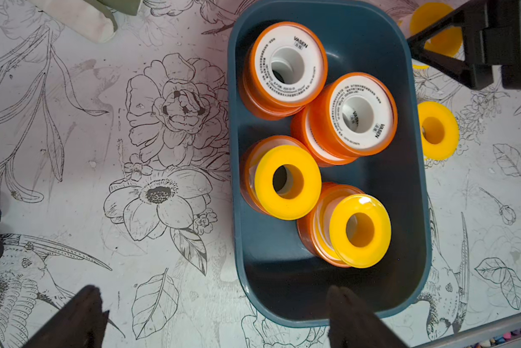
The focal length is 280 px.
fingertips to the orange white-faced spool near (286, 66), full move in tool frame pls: Right 6.5 cm, up 2.5 cm and forward 21.8 cm
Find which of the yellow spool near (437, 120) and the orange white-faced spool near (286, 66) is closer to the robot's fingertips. The orange white-faced spool
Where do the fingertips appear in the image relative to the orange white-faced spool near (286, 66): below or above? Below
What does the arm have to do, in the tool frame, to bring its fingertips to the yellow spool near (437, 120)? Right 23.1 cm, down 2.7 cm and forward 21.4 cm
